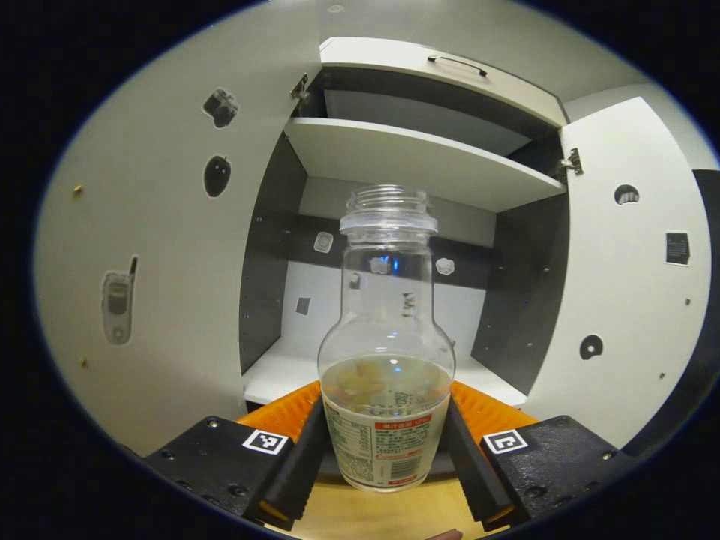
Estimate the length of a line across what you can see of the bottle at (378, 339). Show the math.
Real size ≈ 5.4 cm
Edge pixels: (323, 339), (448, 339)
Apparent size = 448 − 323 = 125 px
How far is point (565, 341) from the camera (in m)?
0.272
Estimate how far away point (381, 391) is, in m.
0.080
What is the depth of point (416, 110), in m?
0.393
